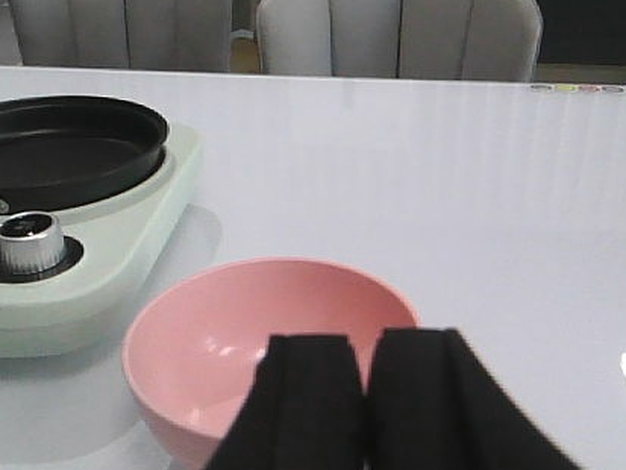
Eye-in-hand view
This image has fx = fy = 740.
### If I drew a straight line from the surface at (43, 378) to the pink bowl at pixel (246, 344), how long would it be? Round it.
4 inches.

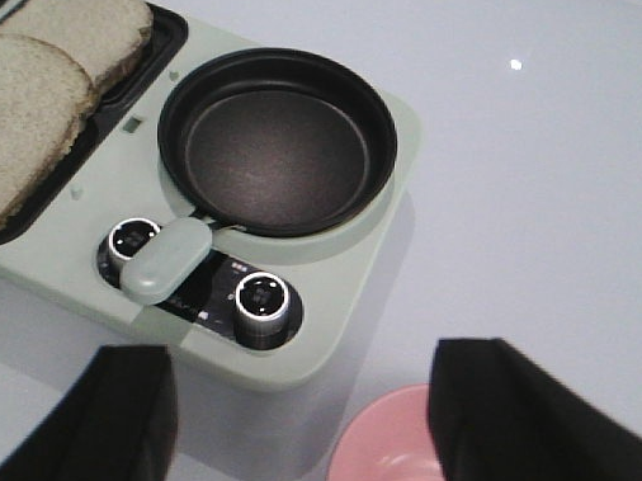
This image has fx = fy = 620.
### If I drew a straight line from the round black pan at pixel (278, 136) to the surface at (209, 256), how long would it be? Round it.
5 inches.

